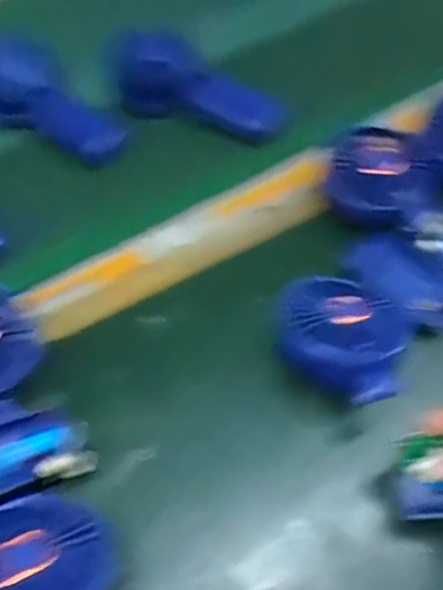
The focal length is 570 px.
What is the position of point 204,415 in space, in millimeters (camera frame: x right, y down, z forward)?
(-12, 86, 401)

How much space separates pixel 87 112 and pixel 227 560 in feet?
1.42

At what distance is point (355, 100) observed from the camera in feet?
4.42

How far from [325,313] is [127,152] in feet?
0.98

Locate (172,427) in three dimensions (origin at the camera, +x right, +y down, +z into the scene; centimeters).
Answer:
(-3.5, 9.4, 40.0)

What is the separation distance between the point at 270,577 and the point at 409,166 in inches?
12.85

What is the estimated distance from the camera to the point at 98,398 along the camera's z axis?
40.6cm

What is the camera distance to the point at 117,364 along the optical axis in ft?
1.36

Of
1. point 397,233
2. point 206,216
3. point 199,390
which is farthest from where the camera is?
point 206,216

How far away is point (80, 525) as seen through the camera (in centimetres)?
32.1

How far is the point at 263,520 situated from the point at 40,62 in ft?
1.59

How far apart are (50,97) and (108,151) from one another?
74 mm

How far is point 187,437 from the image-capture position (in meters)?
0.40

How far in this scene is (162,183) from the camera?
1.908 ft

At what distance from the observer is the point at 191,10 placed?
43.38 inches

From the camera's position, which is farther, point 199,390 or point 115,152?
point 115,152

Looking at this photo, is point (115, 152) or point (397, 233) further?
point (115, 152)

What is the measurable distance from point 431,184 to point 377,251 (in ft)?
0.23

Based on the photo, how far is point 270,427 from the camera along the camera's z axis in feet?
1.29

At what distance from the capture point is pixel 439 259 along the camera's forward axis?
0.45 metres

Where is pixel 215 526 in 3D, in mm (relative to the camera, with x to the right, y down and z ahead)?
(-4, 154, 369)

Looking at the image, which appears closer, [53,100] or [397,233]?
[397,233]

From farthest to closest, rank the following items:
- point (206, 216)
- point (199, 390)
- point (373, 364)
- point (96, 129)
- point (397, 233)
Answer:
point (96, 129), point (206, 216), point (397, 233), point (199, 390), point (373, 364)
